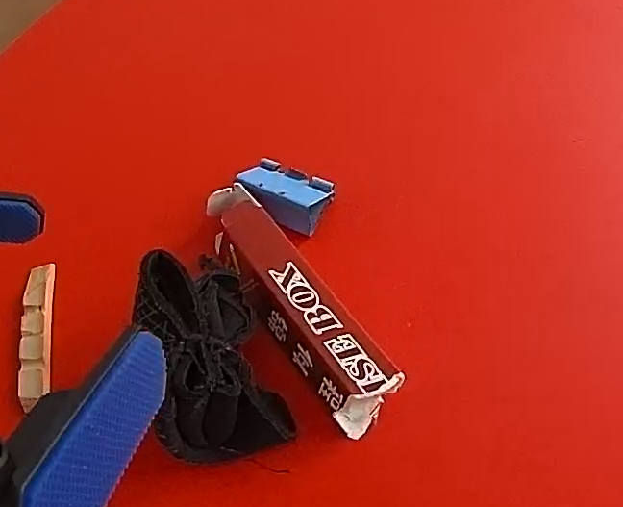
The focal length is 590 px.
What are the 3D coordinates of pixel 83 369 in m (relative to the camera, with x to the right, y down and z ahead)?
(-0.084, 0.044, 0.203)

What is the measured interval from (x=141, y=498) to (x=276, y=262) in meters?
0.092

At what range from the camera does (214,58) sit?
264 millimetres

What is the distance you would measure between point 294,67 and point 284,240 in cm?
9.6

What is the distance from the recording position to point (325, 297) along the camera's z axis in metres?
0.182

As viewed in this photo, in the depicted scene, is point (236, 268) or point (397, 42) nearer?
point (236, 268)

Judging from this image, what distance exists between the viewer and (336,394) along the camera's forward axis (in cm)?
17.2

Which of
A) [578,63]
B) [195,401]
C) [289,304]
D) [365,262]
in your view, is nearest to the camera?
[195,401]

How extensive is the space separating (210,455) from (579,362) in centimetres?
11.9

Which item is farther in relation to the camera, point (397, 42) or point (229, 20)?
point (229, 20)

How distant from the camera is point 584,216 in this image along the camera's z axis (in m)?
0.196

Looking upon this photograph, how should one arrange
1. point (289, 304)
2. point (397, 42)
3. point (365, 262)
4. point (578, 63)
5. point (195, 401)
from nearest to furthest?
1. point (195, 401)
2. point (289, 304)
3. point (365, 262)
4. point (578, 63)
5. point (397, 42)

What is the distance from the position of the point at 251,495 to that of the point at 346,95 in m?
0.159

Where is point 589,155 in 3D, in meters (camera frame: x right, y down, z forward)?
(0.106, -0.036, 0.206)

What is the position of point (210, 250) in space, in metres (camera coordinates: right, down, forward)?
(-0.037, -0.001, 0.217)

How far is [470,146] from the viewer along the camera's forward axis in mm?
217

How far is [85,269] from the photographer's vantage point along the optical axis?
222 mm

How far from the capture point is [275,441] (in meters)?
0.173

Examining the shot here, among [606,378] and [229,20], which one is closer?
[606,378]

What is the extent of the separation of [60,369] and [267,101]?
138 mm

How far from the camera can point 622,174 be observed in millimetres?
200

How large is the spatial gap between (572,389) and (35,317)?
0.628ft

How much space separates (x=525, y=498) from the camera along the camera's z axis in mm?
159
